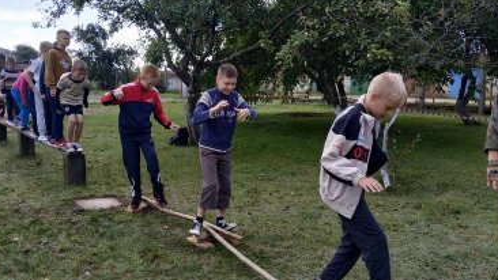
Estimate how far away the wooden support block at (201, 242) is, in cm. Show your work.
Endpoints: (186, 240), (214, 245)
Actual size ≈ 30.4 cm
Apparent size = sqrt((214 - 186)^2 + (245 - 240)^2) = 28 px
Focal length ≈ 520 px
Depth = focal length * actual size / apparent size = 520 * 30.4 / 28 = 564.6 cm
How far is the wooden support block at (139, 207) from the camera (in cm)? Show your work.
Endpoints: (126, 208), (147, 205)
Actual size ≈ 28.0 cm
Apparent size = sqrt((147 - 126)^2 + (208 - 205)^2) = 21 px
Depth = focal length * actual size / apparent size = 520 * 28.0 / 21 = 693.3 cm
